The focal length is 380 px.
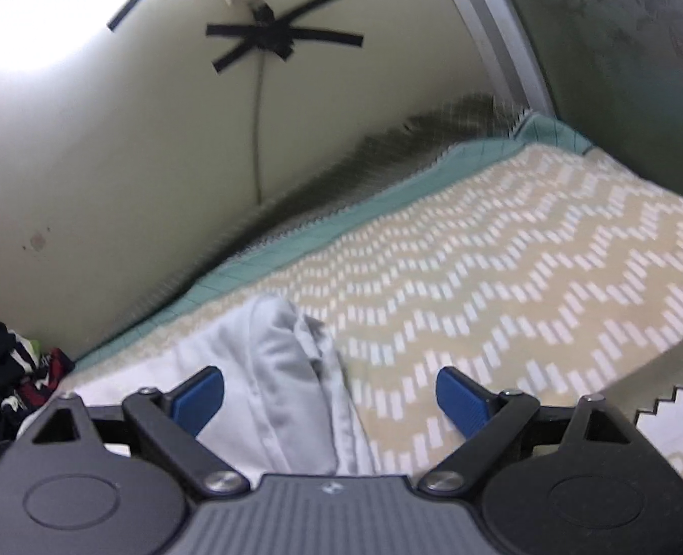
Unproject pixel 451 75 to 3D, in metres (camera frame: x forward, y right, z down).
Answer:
(0.448, 0.150, -0.275)

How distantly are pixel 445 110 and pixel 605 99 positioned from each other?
20.4cm

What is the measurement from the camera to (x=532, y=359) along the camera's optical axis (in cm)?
14.5

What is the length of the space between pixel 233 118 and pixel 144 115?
0.426 feet

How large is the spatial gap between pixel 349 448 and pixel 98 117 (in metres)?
0.533

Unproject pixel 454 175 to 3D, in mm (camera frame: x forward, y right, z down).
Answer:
(365, 115, -104)

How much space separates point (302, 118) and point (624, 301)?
1.414 ft

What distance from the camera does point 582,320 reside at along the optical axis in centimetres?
14.4

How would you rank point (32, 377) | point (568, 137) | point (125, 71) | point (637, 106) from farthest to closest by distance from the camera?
point (32, 377) > point (125, 71) > point (568, 137) > point (637, 106)

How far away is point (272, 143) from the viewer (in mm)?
472

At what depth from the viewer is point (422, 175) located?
1.354 ft

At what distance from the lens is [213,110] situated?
44.5 cm

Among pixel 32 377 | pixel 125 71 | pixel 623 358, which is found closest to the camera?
pixel 623 358

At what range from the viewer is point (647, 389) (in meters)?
0.098

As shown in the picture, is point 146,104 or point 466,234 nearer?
point 466,234

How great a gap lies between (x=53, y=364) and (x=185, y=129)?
44.6cm

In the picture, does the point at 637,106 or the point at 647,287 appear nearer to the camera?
the point at 647,287

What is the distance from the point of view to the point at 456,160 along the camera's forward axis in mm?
393

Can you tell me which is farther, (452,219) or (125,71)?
(125,71)

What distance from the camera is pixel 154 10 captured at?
1.208 feet

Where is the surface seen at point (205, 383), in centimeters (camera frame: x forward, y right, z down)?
(11.3, -4.4, 3.4)

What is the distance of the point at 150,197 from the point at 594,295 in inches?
20.85

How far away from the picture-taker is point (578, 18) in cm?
23.5
